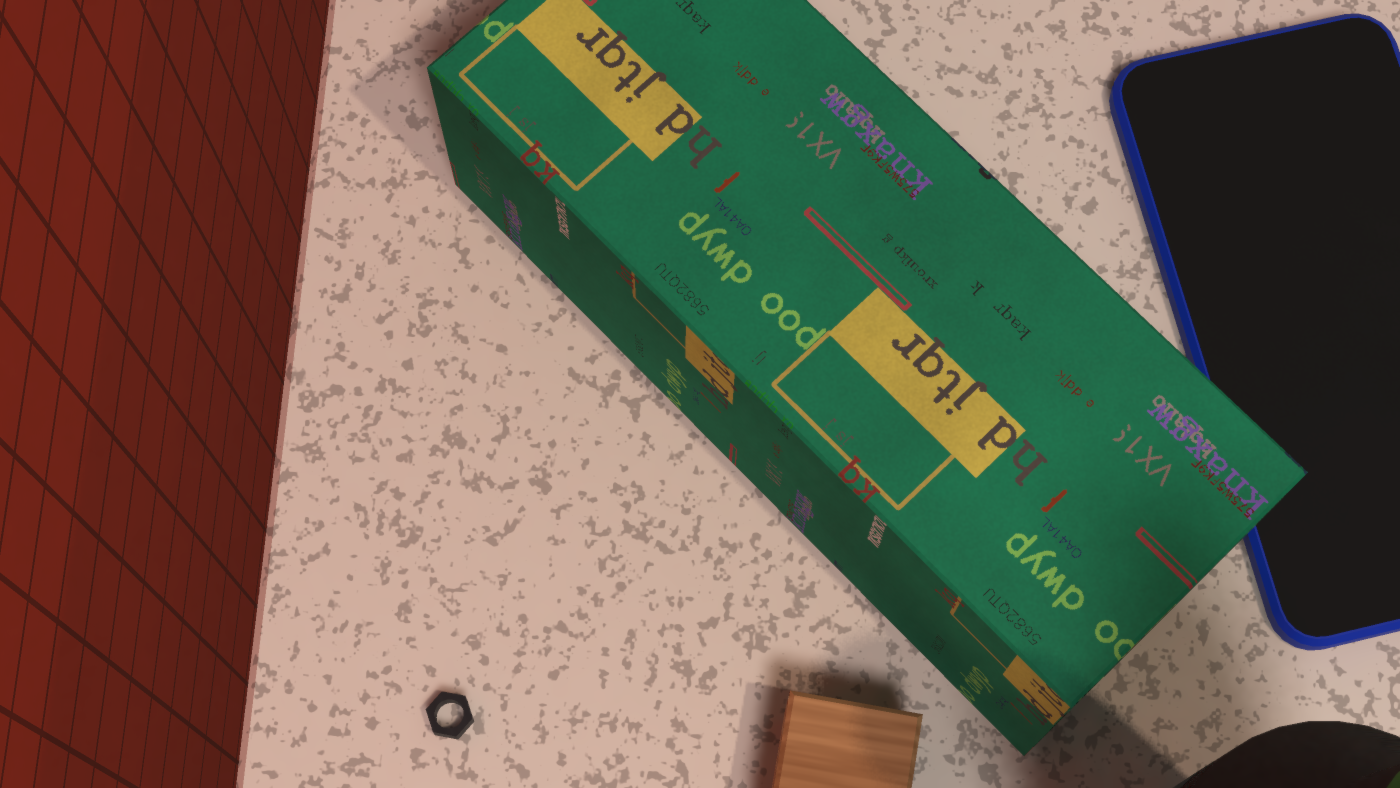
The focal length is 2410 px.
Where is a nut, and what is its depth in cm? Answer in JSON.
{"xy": [442, 701], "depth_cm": 55.6}
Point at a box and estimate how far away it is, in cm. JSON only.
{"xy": [863, 329], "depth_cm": 51.2}
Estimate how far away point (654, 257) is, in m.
0.52
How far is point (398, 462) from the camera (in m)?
0.58
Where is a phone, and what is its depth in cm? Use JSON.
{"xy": [1290, 287], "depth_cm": 58.3}
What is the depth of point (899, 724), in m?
0.53
